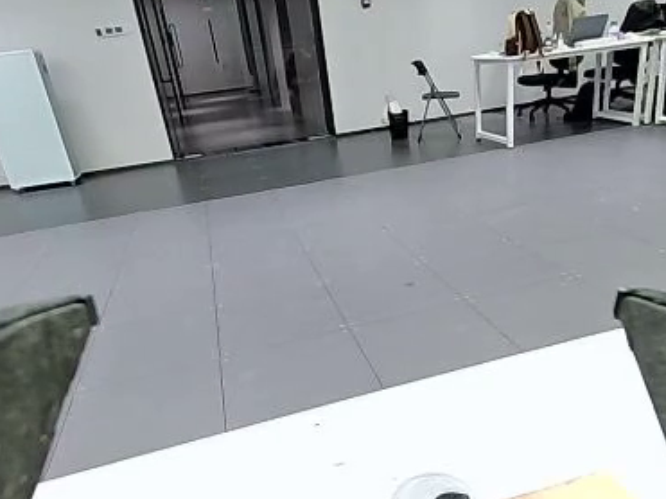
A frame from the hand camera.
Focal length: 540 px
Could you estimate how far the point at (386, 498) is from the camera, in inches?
14.1 in

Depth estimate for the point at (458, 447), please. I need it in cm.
38.8 cm

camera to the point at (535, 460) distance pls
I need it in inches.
14.3 in

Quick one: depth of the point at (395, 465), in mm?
383 mm

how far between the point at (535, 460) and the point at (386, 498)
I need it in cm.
10.9 cm

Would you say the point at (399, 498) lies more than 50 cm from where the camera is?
nope

